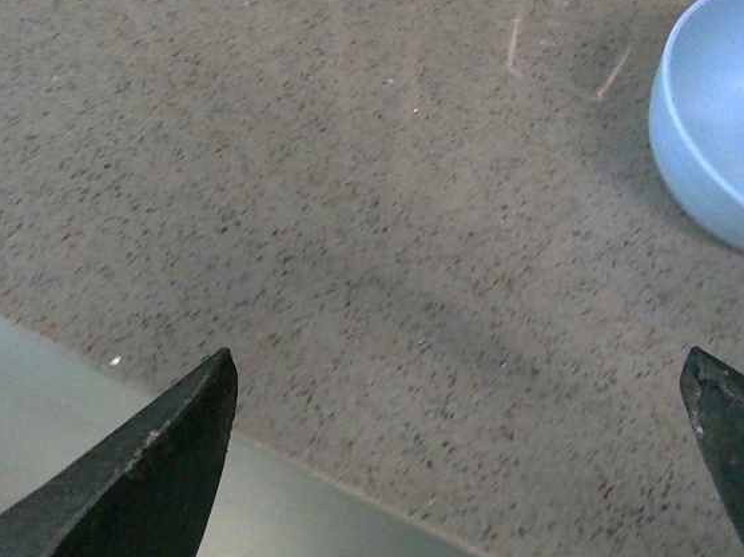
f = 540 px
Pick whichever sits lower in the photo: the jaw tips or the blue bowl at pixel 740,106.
the jaw tips

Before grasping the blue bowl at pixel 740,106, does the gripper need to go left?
no

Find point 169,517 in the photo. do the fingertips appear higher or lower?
higher

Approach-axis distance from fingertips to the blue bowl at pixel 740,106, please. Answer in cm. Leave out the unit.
19.3

